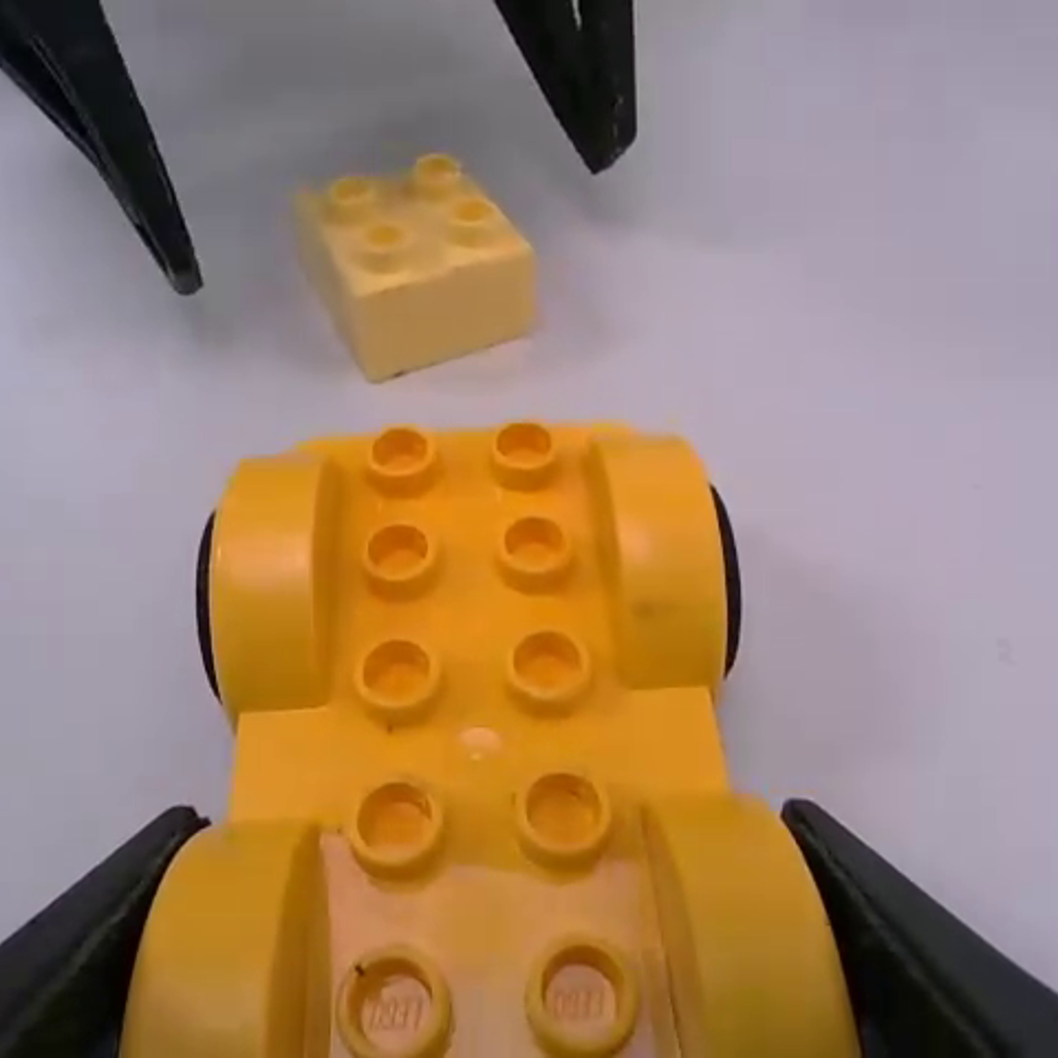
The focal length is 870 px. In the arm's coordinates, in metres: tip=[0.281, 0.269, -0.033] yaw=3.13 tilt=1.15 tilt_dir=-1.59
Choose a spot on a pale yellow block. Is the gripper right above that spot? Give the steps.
Pale yellow block: at (422, 289)
Spot straight below the gripper: (496, 856)
Gap right in the picture ~ -0.012 m
Gap up in the picture ~ 0.091 m
Picture right, in the arm's axes = (cos(yaw), sin(yaw)) = (cos(3.13), sin(3.13)) = (-1.000, 0.012)
Picture up, in the arm's axes = (-sin(yaw), cos(yaw)) = (-0.012, -1.000)
Move = gap right * picture right + gap up * picture up = -0.012 * (-1.000, 0.012) + 0.091 * (-0.012, -1.000) = (0.011, -0.091) m
Goal = tip + move = (0.281, 0.269) + (0.011, -0.091) = (0.292, 0.178) m
Length of the move = sqrt(0.011**2 + (-0.091)**2) = 0.092 m
Lined up (within 0.02 m)? 0.092 >= 0.02, so no
